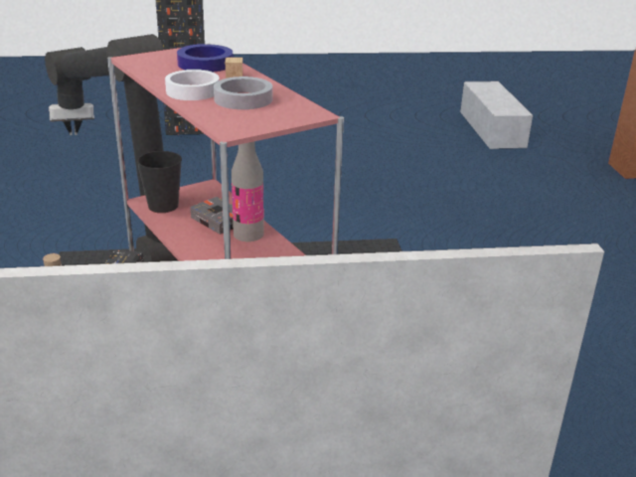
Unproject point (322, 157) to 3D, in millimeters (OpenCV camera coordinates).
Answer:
(25, -447, 4192)

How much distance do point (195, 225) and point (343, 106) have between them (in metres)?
3.49

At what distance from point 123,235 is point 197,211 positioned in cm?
196.1

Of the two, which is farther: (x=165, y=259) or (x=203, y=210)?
(x=165, y=259)

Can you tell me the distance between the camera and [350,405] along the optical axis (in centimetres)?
107.0

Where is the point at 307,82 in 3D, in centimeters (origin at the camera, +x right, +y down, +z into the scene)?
(-7.3, -108.5, 530.0)

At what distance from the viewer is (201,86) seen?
1.27 m

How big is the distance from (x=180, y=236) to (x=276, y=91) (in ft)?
1.19

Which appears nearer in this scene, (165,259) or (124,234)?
(165,259)

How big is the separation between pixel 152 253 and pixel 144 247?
0.105 ft

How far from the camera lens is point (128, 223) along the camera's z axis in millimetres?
1647

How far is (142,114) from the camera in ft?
5.51

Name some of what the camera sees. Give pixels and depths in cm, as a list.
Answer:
- block (234, 67): 137.0 cm
- box (211, 215): 151.7 cm

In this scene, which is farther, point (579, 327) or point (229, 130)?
point (229, 130)

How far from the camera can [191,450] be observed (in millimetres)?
1075

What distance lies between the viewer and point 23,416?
100.9 cm

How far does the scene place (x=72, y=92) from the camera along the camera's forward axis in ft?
6.82

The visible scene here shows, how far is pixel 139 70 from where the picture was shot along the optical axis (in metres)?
1.41
